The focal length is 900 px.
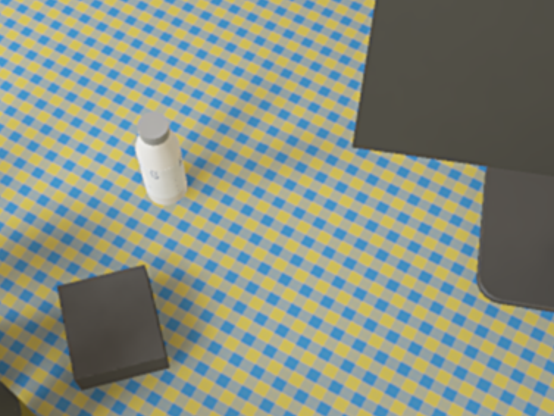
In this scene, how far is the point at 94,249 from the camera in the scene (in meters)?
0.932

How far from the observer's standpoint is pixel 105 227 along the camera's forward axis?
94.3 cm

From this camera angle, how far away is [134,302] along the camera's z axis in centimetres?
86.4

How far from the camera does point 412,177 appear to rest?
0.971m

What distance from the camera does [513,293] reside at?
2.958ft

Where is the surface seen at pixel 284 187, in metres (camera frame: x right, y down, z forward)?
(0.008, -0.022, 0.965)

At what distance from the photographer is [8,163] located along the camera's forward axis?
97.7cm

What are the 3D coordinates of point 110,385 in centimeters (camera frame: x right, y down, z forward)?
(-16.2, 17.3, 86.7)

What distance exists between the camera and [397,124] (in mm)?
794

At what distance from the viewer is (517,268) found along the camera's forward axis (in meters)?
0.914

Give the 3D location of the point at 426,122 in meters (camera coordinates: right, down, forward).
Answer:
(0.129, -0.073, 0.784)

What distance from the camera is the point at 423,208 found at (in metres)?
0.955
